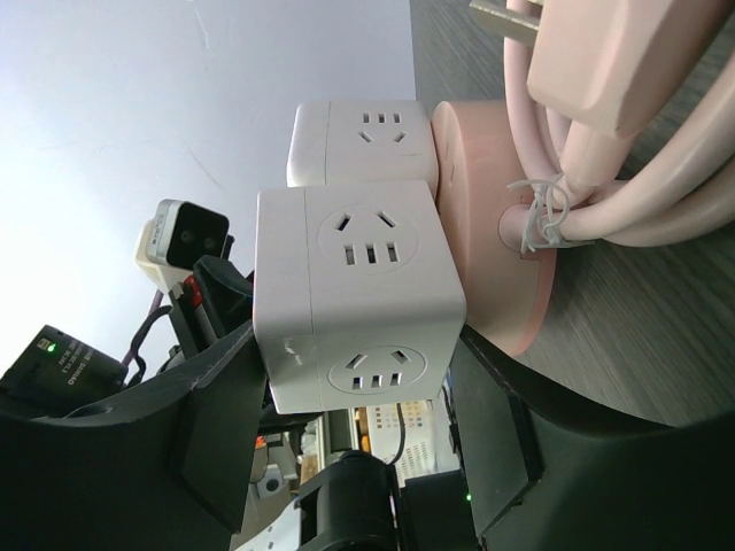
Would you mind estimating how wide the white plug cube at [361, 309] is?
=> Roughly 56 mm.
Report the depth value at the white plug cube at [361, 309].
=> Roughly 119 mm.
